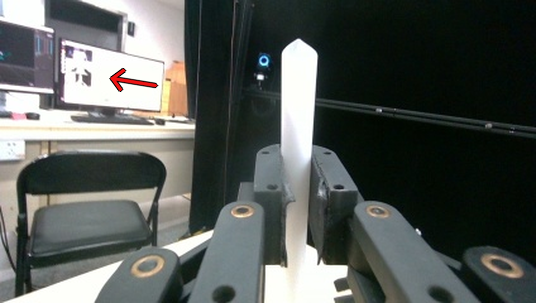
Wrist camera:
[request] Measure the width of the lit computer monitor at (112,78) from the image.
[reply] 34 cm
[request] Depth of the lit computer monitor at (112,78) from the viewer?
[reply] 171 cm
